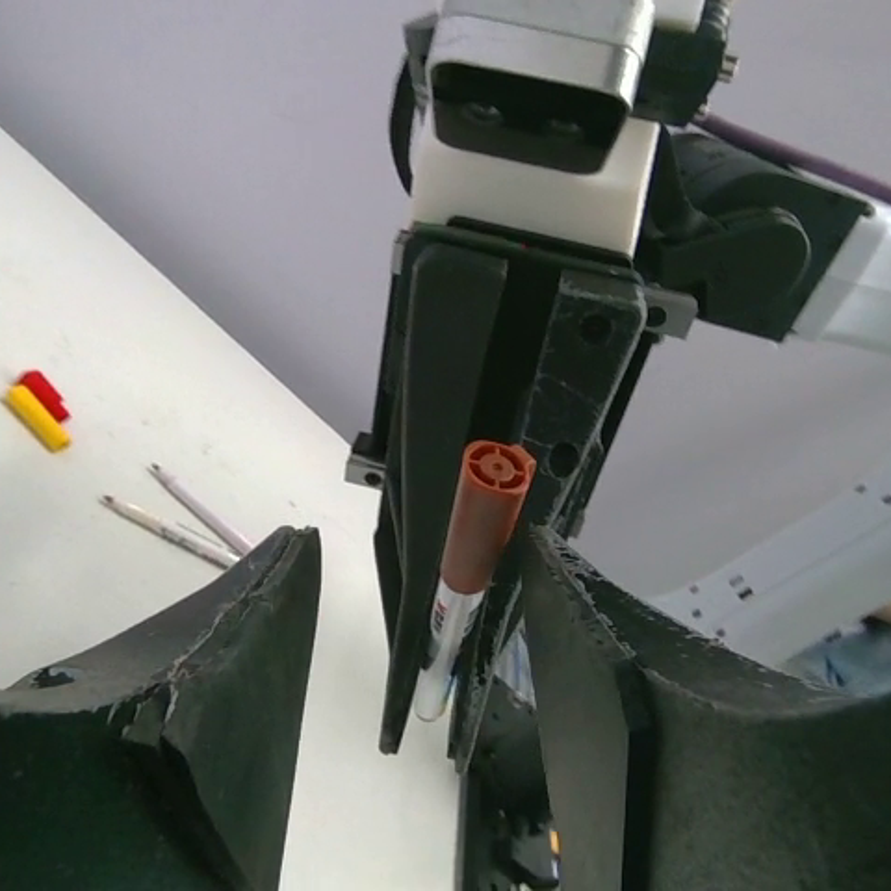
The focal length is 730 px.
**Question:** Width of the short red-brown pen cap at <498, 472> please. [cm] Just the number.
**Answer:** 1.3

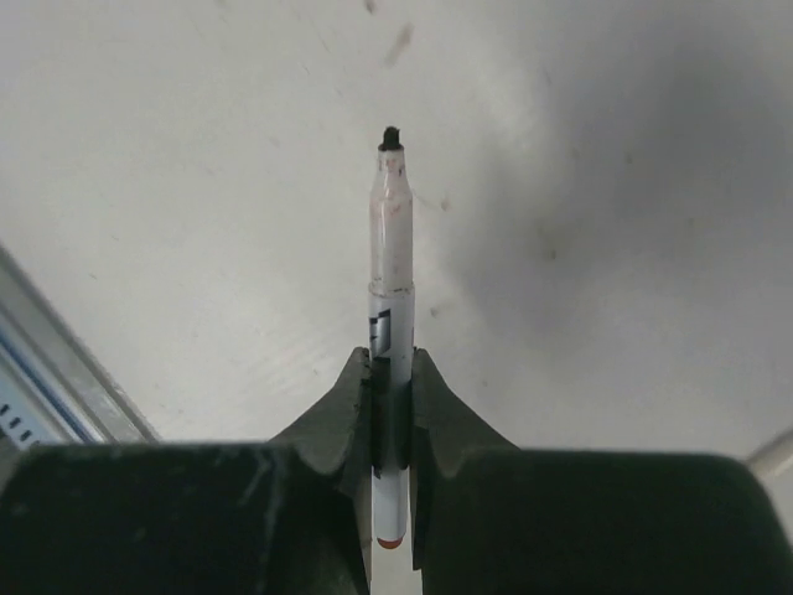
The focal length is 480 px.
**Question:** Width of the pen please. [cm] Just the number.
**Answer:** 1.1

